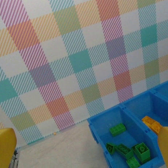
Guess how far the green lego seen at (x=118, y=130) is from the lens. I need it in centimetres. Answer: Around 58.7 centimetres.
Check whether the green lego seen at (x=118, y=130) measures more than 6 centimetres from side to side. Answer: No.
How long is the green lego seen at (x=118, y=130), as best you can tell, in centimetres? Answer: Around 6.7 centimetres.
